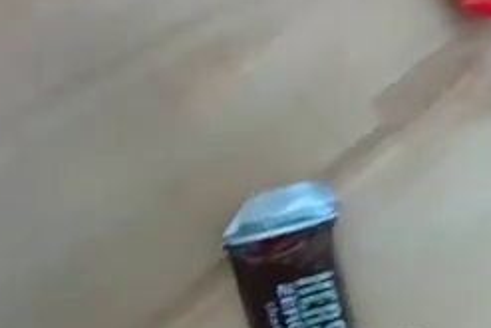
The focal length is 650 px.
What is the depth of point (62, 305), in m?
0.158
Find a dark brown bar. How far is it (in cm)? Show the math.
Location: (287, 299)
Endpoints: (245, 309), (341, 282)
Span in pixels = sqrt((341 - 245)^2 + (309 - 282)^2) = 100 px
Actual span: about 2.5 cm
Depth = focal length * actual span / span in pixels = 650 * 2.5 / 100 = 16.2 cm
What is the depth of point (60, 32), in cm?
15.4
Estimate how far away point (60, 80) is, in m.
0.155
